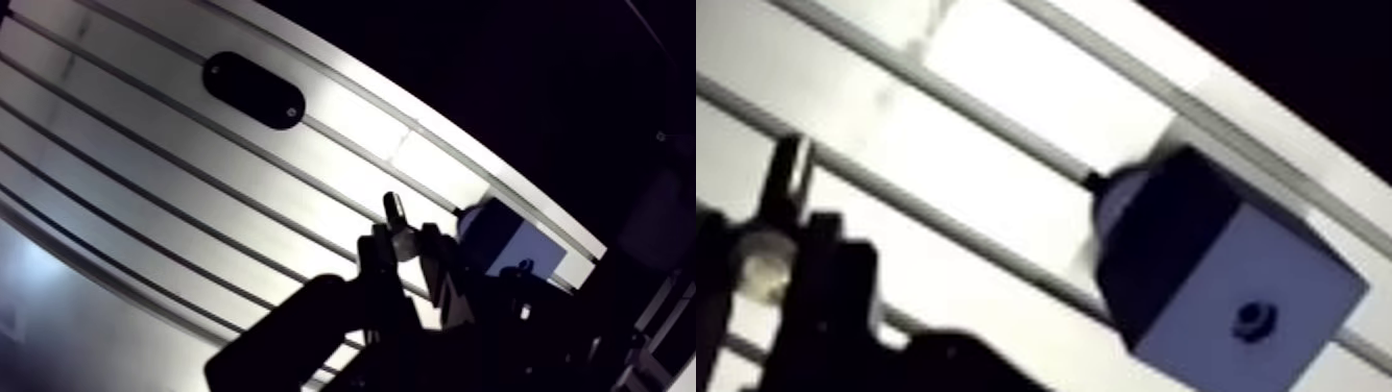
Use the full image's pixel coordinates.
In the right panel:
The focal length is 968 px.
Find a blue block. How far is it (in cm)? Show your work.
Location: (1228, 285)
Endpoints: (1143, 360), (1256, 191)
Apparent span = √((1256 − 1143)² + (360 − 191)²) = 203 px
Real span ≈ 7.8 cm
Depth = focal length × real span / apparent span = 968 × 7.8 / 203 = 37.2 cm
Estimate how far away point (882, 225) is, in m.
0.41
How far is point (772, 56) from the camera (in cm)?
38.8
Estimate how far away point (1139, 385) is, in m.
0.45
